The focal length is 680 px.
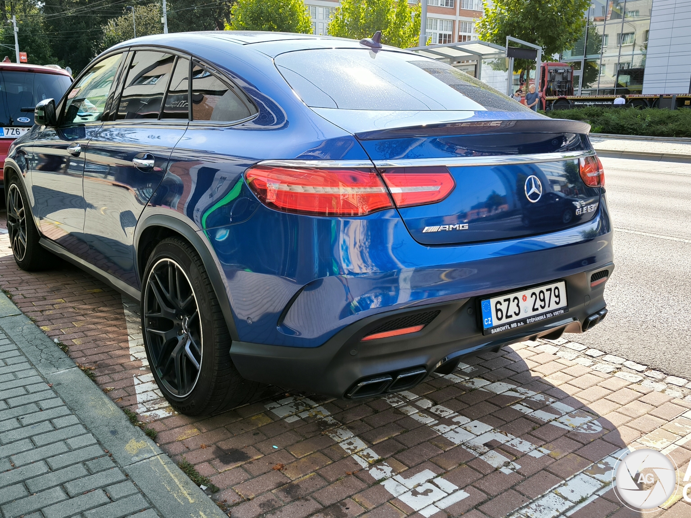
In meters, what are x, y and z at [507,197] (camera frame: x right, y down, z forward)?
(0.65, -0.25, 2.74)

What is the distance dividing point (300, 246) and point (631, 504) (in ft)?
5.16

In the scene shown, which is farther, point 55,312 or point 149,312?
point 55,312

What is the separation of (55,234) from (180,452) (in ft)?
8.54

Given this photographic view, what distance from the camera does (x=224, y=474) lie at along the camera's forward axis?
2.73 metres

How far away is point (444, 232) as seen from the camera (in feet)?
8.42

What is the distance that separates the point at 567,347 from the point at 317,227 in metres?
2.49

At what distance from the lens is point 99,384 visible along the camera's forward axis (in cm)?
352

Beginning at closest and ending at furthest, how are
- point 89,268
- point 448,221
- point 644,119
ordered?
point 448,221
point 89,268
point 644,119

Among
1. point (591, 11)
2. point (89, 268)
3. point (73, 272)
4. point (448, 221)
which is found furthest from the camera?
point (591, 11)

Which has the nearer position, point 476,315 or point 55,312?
point 476,315

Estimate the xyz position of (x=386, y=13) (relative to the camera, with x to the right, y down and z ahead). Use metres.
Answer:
(3.13, -18.71, 51.94)

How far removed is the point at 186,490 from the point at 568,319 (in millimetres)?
1769

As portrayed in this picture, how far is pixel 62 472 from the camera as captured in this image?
8.83ft

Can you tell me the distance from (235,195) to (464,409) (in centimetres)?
157

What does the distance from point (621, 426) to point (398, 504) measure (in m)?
1.27

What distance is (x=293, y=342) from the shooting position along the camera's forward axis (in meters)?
2.58

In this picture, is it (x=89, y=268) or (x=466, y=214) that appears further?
(x=89, y=268)

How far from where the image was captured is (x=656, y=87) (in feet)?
114

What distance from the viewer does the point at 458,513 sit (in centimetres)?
250

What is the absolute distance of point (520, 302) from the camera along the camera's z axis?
2.83 meters

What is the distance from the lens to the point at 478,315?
2702mm

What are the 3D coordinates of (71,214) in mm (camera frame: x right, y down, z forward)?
(-1805, -292, 4398)
